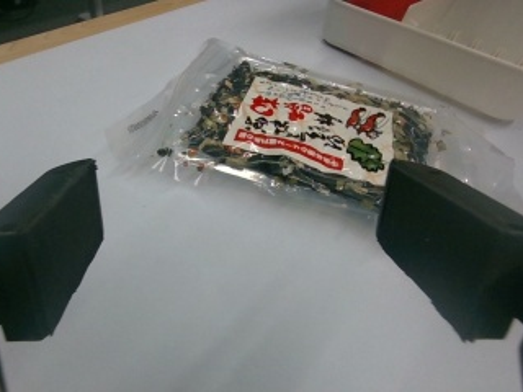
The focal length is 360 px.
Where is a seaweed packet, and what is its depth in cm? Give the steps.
Location: (254, 120)
Edges: (153, 101), (509, 172)
Size in pixels = √((509 − 153)² + (172 − 101)²) = 363 px
Physical size ≈ 27.0 cm
Depth = focal length × physical size / size in pixels = 360 × 27.0 / 363 = 26.8 cm
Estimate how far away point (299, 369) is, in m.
0.169
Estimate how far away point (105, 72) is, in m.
0.325
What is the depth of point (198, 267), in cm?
20.2
